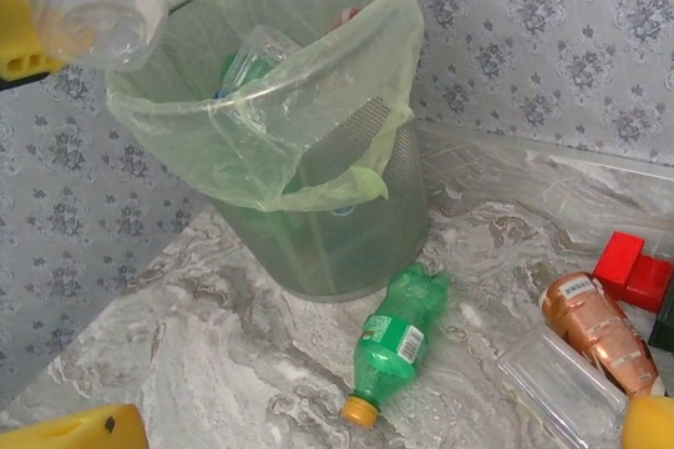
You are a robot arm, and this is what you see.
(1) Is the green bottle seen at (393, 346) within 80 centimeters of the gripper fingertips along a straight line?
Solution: Yes.
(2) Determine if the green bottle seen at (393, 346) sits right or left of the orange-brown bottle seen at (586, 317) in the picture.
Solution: left
